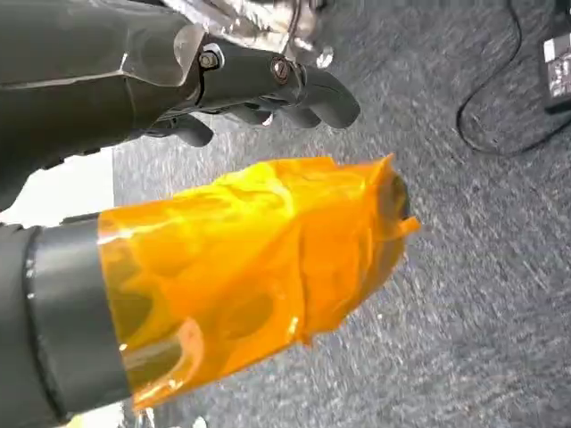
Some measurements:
So how far is pixel 348,159 from pixel 368,58, in m? Digits only. 0.148
Tell me how far into the scene pixel 509,208 sits, measured from the camera. Answer in m. Digits only. 0.403
Camera-to-pixel 348,159 range, in m? Digits only. 0.555
